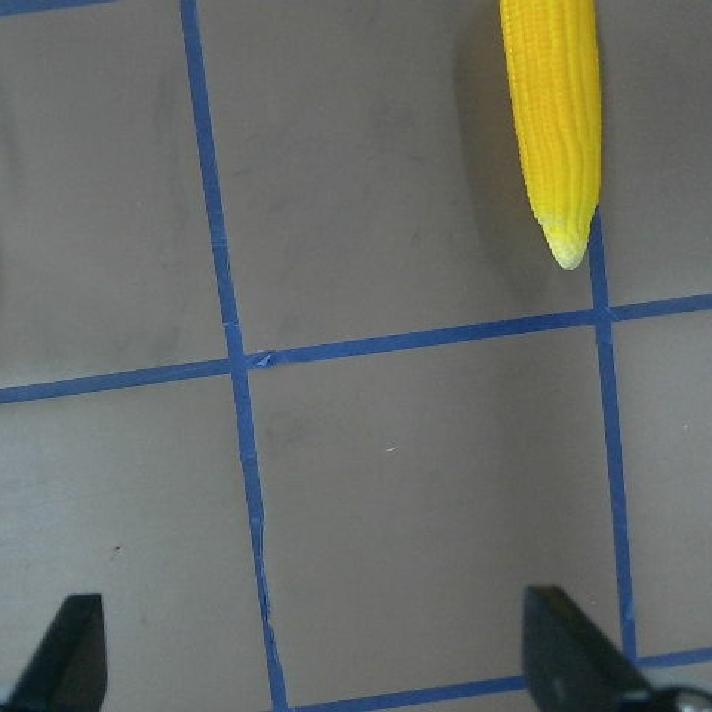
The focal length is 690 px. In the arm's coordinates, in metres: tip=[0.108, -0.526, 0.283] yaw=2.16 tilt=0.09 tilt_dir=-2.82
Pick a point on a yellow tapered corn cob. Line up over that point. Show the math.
Yellow tapered corn cob: pixel (549, 36)
Spot straight below the gripper: (270, 440)
Gap right in the image ≈ 0.161 m
Gap up in the image ≈ 0.233 m
Image right, in the arm's axes = (cos(yaw), sin(yaw)) = (cos(2.16), sin(2.16)) = (-0.556, 0.831)
Image up, in the arm's axes = (-sin(yaw), cos(yaw)) = (-0.831, -0.556)
Move = gap right * image right + gap up * image up = 0.161 * (-0.556, 0.831) + 0.233 * (-0.831, -0.556) = (-0.283, 0.004) m
Target = tip + move = (0.108, -0.526) + (-0.283, 0.004) = (-0.175, -0.522) m
Distance to move = sqrt((-0.283)^2 + 0.004^2) = 0.283 m
Lined up before moving (within 0.02 m)? 0.283 >= 0.02, so no
